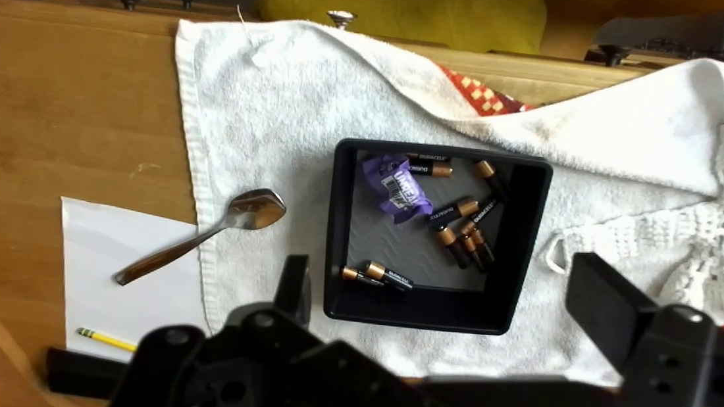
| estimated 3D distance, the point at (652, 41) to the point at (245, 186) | 105.6 centimetres |
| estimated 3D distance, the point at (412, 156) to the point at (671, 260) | 26.2 centimetres |
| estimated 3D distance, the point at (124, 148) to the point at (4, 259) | 19.9 centimetres |
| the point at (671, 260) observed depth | 45.3 centimetres |
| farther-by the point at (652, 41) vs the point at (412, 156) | 68.5 centimetres |
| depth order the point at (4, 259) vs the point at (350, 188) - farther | the point at (4, 259) |
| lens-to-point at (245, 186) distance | 44.5 centimetres |
